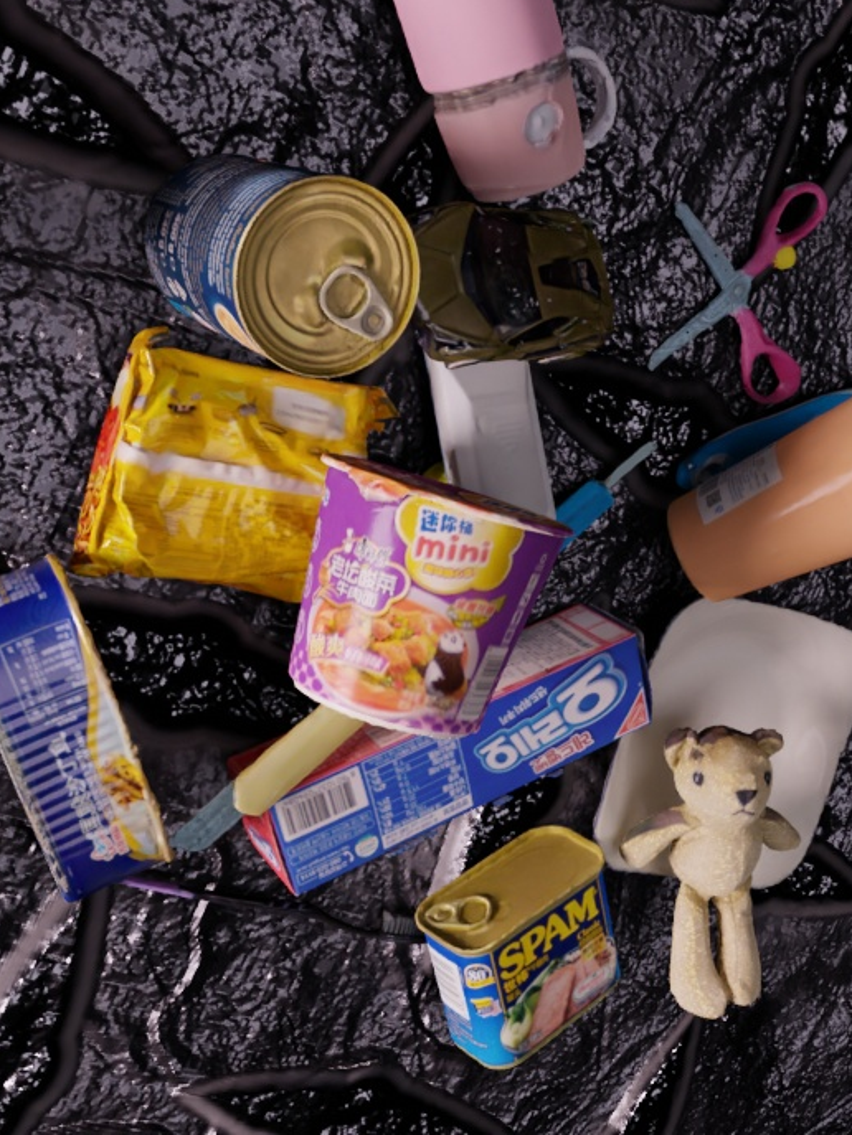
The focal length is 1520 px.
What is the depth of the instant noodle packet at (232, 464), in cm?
65.9
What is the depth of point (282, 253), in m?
0.570
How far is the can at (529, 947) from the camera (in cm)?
79.6
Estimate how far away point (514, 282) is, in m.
0.645
